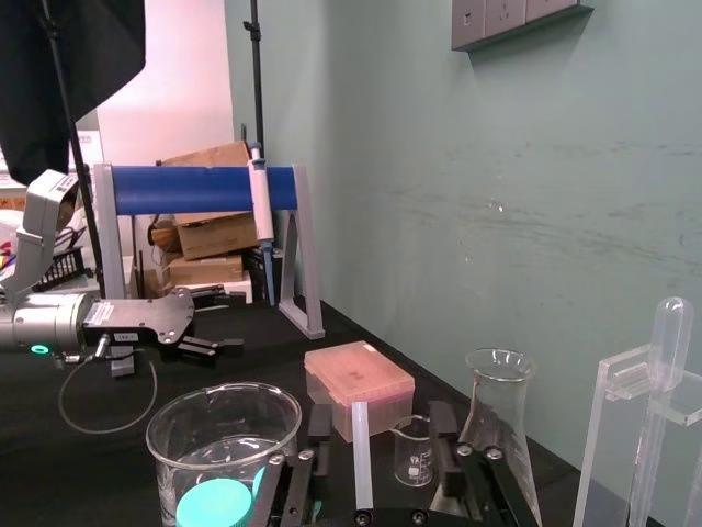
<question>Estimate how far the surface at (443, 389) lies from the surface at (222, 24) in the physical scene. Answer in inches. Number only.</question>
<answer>99.4</answer>
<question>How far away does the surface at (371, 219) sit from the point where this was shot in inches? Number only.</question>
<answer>48.1</answer>
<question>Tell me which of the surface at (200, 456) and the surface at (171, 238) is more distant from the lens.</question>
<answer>surface at (171, 238)</answer>
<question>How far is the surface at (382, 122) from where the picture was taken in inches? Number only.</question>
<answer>43.7</answer>
